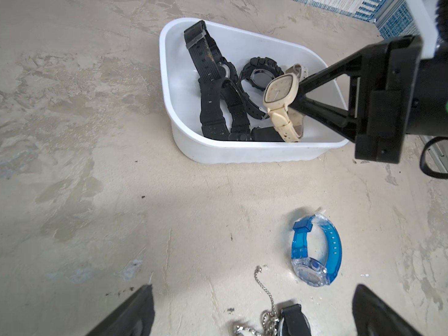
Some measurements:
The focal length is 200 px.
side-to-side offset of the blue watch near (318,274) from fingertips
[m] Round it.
0.07 metres right.

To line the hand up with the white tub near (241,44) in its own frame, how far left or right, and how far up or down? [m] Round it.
0.02 metres left, 0.11 metres up.

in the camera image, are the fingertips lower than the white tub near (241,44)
Yes.

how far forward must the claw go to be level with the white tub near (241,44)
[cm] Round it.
26 centimetres.

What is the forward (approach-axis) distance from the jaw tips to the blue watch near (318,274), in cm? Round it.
8 centimetres.

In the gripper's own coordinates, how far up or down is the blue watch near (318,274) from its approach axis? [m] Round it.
0.09 metres down.

